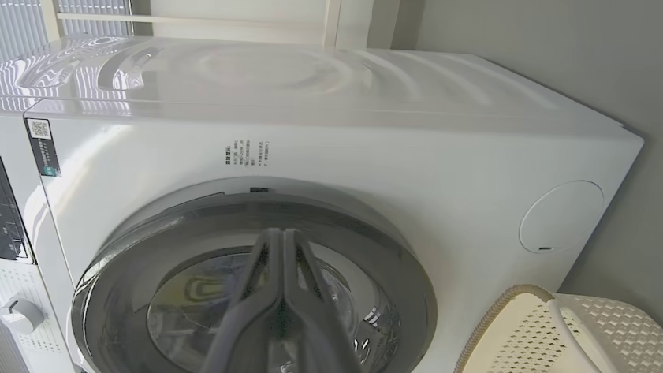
Estimate the distance from the camera to pixel (415, 59).
A: 129.6 cm B: 65.9 cm
B
Which of pixel (6, 173) or pixel (365, 293) is the shorter distance from the camera?
A: pixel (365, 293) B: pixel (6, 173)
B
Say the depth of pixel (635, 311).
A: 43.2 cm B: 23.4 cm C: 12.7 cm
A
How far does the camera sit from pixel (635, 242)?
A: 33.4 cm B: 48.4 cm
B
